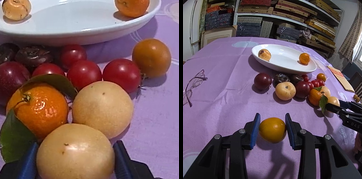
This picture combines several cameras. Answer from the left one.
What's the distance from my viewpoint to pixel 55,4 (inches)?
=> 13.1
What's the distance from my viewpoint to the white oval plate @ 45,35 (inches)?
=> 7.2
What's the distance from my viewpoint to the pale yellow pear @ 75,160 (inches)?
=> 3.9
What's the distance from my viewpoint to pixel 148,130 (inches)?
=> 6.0
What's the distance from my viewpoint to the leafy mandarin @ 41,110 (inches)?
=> 5.0
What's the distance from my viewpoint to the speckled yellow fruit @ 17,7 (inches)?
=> 10.7
